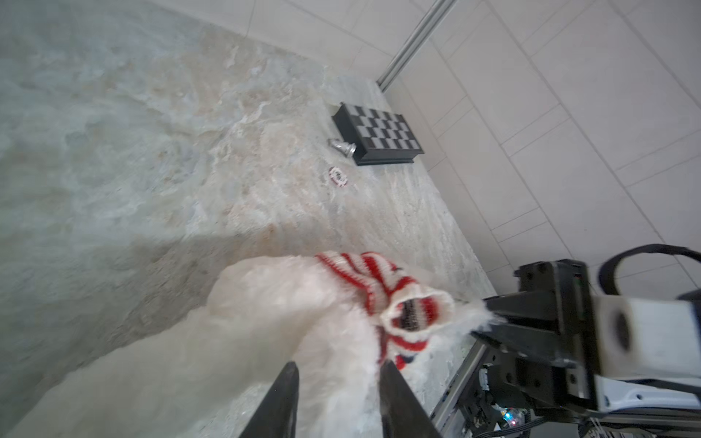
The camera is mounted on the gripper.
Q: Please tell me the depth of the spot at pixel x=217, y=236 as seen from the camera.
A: 0.289 m
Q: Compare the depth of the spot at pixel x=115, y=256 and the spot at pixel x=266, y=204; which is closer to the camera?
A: the spot at pixel x=115, y=256
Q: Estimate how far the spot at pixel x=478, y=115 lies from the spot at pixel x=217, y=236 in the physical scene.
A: 0.708 m
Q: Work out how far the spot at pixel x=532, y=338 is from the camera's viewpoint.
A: 0.175 m
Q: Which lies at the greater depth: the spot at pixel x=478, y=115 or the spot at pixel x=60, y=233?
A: the spot at pixel x=478, y=115
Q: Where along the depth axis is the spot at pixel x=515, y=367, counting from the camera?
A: 0.211 m
